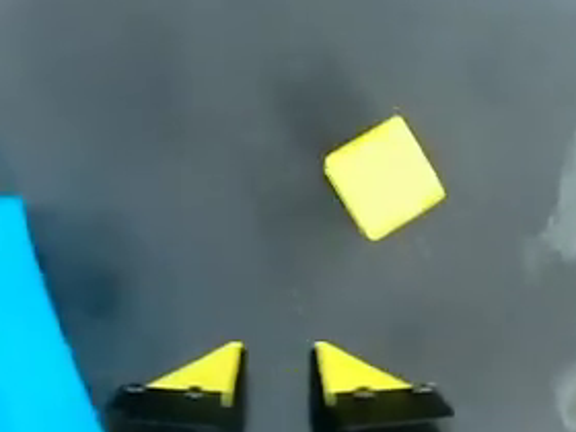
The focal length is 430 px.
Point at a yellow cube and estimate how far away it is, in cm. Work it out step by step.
Position in the image: (383, 175)
Endpoints: (358, 136), (408, 219)
Size in the image = sqrt((408 - 358)^2 + (219 - 136)^2) = 97 px
Physical size: about 3.2 cm
Depth = focal length * physical size / size in the image = 430 * 3.2 / 97 = 14.2 cm
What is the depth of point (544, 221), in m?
0.16
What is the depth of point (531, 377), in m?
0.16
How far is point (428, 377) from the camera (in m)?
0.17
